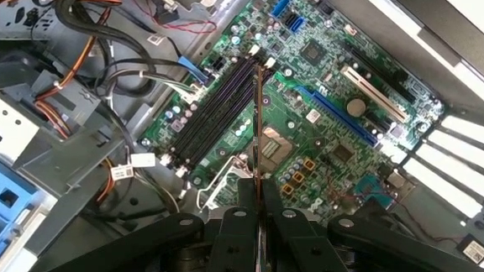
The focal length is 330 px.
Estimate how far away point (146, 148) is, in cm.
36.7
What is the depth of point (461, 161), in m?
0.305
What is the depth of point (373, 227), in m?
0.106
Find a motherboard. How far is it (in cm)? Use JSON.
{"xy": [339, 100], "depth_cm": 35.9}
